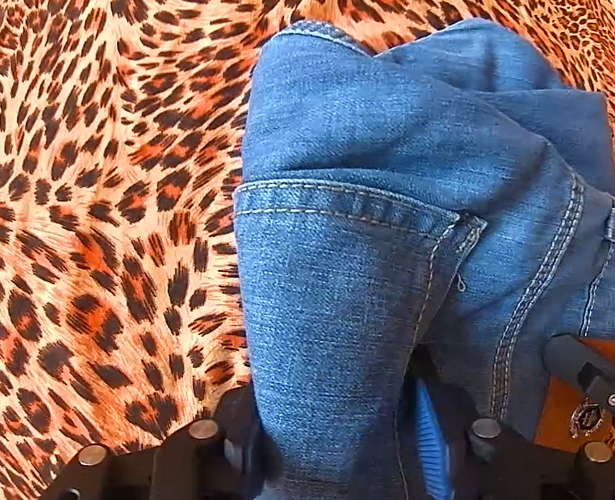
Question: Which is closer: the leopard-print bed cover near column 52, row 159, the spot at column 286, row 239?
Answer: the spot at column 286, row 239

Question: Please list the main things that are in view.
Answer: Blue jeans, leopard-print fabric, black gripper parts, brown patch with metal emblem

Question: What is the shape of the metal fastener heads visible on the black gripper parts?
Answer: Round

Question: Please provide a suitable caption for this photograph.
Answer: A robotic gripper is positioned at a pair of blue jeans lying on leopard-print fabric.

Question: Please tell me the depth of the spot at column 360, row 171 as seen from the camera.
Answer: ~9.2 centimeters

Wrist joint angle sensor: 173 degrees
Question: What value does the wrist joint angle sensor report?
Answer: The wrist joint angle sensor reports 173 degrees.

